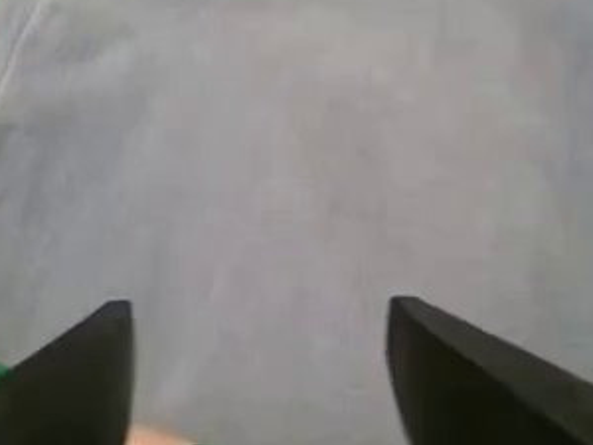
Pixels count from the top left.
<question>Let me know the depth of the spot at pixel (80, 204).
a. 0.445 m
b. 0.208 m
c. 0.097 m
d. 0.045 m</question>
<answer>b</answer>
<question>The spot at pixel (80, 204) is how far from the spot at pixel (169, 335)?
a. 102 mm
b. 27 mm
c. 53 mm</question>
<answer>c</answer>
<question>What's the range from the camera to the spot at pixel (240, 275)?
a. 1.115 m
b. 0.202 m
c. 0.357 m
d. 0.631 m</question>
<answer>b</answer>
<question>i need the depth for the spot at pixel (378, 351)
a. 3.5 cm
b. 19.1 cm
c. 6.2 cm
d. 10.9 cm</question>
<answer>b</answer>
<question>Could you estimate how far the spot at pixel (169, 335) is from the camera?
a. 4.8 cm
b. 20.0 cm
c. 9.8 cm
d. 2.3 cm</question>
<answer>b</answer>
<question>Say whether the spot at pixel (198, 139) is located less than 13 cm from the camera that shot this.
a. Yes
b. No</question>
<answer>b</answer>
